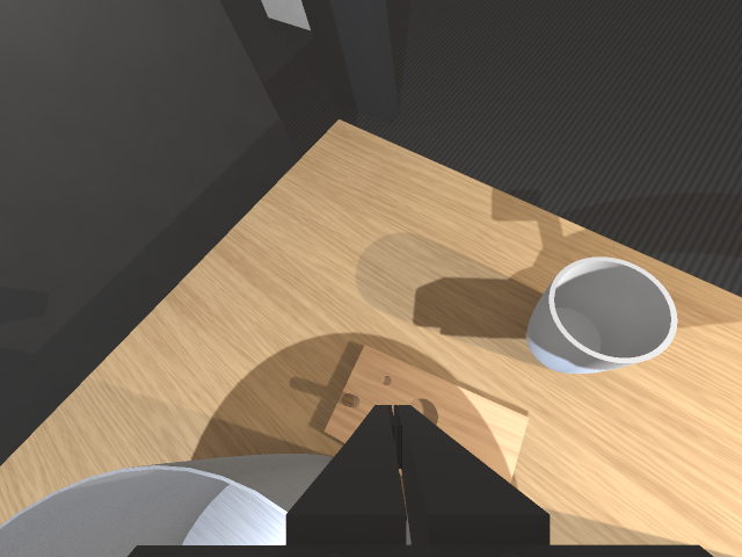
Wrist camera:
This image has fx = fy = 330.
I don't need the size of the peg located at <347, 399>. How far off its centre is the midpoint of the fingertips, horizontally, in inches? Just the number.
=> 2.2
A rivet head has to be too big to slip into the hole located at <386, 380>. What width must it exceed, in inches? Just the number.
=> 0.3
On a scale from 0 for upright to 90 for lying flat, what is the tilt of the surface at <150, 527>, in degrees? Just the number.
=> 3
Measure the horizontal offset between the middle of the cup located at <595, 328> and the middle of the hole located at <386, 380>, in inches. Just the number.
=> 6.3
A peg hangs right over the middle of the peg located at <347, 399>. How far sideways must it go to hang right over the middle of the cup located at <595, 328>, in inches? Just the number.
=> 7.7
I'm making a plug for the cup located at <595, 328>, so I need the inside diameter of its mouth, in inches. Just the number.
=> 2.6
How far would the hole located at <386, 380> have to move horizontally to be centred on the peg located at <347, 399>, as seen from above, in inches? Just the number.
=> 1.4
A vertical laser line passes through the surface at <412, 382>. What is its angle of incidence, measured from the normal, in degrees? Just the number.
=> 0
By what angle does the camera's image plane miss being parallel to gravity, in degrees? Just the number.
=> 64
